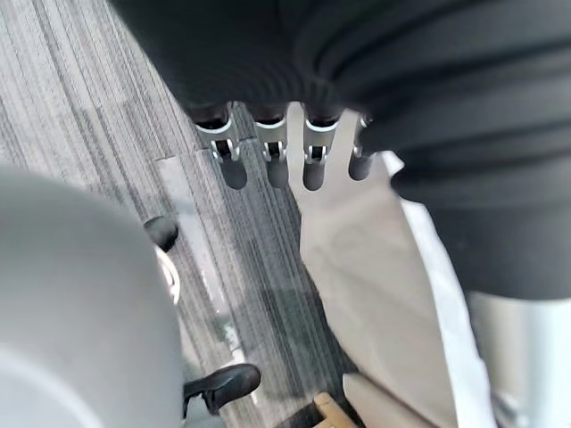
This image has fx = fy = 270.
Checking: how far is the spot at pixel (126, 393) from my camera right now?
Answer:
125 mm
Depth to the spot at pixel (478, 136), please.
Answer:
46 mm
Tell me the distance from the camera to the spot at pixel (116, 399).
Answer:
121 mm
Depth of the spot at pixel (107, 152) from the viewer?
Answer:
510 mm
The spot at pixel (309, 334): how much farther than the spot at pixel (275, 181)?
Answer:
485 mm
